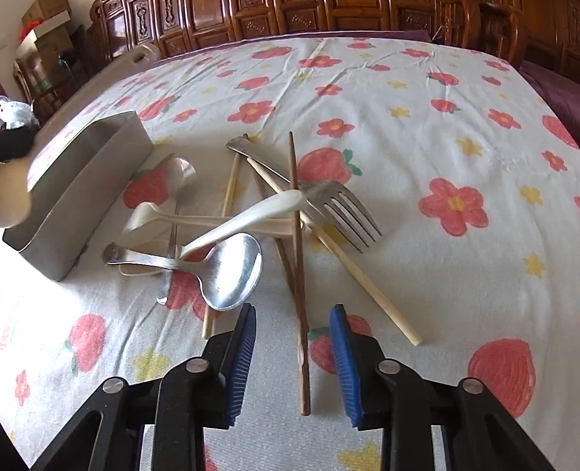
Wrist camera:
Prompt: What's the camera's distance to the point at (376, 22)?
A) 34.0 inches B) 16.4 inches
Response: A)

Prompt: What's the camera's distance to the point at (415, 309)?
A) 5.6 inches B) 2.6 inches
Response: A)

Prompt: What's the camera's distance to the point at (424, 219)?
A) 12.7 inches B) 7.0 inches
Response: B)

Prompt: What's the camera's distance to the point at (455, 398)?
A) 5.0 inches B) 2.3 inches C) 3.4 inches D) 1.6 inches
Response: B)

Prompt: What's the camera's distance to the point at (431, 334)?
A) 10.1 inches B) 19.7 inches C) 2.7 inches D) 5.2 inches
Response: D)

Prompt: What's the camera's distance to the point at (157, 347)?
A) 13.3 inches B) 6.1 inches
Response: B)

